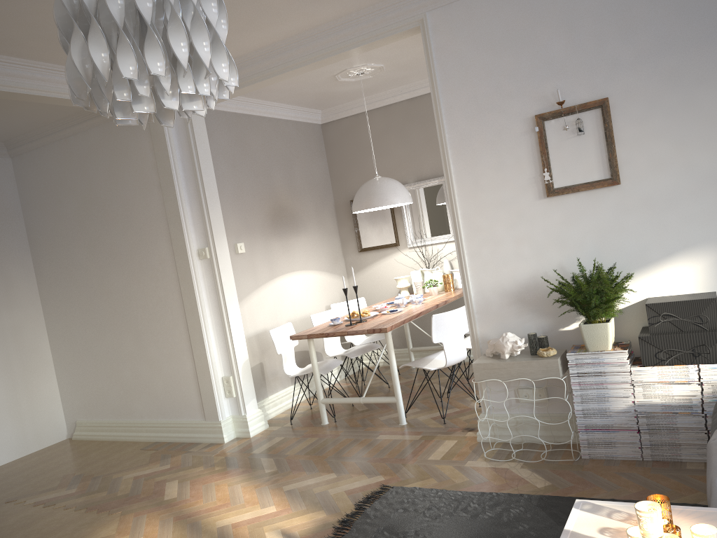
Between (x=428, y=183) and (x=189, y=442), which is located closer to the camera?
(x=189, y=442)

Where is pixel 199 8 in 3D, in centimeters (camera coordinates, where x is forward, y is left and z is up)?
(134, 34, 58)

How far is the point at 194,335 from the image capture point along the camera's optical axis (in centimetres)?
488

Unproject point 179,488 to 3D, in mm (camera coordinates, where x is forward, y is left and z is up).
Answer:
(4020, 1158, -1358)

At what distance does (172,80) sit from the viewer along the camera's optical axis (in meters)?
1.28

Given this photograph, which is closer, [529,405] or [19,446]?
[529,405]

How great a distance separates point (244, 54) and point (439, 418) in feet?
9.63

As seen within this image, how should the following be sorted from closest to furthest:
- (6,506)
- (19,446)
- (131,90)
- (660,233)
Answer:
(131,90) → (660,233) → (6,506) → (19,446)

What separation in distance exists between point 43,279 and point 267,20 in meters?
3.47

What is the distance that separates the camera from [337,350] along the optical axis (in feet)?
19.1

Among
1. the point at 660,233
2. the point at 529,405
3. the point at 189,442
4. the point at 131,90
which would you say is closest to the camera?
the point at 131,90

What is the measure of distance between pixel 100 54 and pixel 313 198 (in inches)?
205

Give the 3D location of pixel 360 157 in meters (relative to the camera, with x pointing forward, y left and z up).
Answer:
(6.50, -0.03, 1.26)

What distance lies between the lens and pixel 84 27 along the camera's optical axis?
128 centimetres

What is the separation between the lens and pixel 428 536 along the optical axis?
2.83 meters

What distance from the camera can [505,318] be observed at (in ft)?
12.4

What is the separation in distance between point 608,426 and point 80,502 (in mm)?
3325

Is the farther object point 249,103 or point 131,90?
point 249,103

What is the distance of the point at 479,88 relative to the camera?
12.0 feet

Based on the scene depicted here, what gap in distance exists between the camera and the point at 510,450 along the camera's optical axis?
3.67 metres

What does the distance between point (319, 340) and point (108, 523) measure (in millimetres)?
2880

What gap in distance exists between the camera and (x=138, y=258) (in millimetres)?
5085

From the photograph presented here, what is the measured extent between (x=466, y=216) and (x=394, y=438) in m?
1.61
